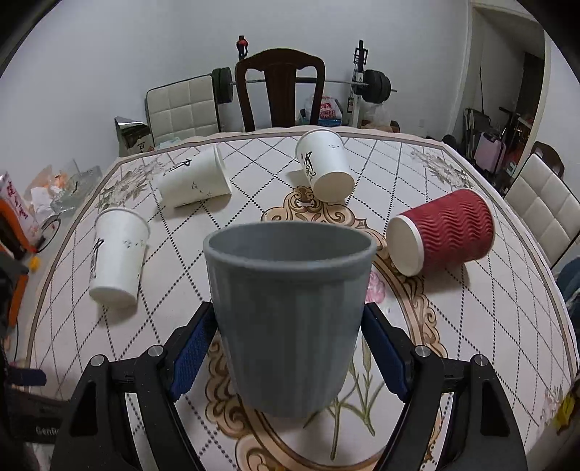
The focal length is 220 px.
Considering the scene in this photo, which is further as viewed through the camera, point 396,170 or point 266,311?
point 396,170

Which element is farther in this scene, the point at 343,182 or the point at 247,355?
the point at 343,182

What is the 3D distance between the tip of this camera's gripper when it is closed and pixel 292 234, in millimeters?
43

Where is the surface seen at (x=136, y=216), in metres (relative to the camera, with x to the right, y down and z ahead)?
(-0.163, -0.032, 0.200)

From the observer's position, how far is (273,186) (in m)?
0.309

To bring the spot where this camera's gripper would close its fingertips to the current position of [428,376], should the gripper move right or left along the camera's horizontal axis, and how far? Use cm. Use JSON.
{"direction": "right", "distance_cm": 4.6}

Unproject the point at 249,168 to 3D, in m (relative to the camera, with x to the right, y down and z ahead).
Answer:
(-0.063, -0.125, 0.342)

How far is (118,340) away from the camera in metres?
0.161

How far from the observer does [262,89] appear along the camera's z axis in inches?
67.65

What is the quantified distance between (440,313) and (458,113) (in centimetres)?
313.4

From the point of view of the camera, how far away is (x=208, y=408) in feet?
0.435

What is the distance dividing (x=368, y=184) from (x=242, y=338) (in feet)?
0.986

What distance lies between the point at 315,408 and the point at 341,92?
2385 millimetres

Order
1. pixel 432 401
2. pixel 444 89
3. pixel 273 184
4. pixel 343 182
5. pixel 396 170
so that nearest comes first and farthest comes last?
pixel 432 401, pixel 343 182, pixel 273 184, pixel 396 170, pixel 444 89

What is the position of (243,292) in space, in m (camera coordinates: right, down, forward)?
(-0.016, 0.017, 0.078)

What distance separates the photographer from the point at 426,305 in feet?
0.612

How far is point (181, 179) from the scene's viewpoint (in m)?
0.245

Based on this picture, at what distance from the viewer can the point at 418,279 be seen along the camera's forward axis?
8.24 inches

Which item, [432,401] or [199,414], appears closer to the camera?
[432,401]

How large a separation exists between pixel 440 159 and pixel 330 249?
1.587 feet

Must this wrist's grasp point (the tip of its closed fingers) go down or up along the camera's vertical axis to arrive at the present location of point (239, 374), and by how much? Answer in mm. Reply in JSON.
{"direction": "down", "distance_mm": 25}

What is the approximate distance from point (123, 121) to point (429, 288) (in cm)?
118.6

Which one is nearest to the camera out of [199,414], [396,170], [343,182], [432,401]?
[432,401]

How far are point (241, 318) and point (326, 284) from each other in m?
0.035

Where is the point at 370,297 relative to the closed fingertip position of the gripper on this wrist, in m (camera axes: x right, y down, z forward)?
(0.076, 0.013, 0.068)

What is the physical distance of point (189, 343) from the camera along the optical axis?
76mm

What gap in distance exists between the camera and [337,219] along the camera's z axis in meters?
0.266
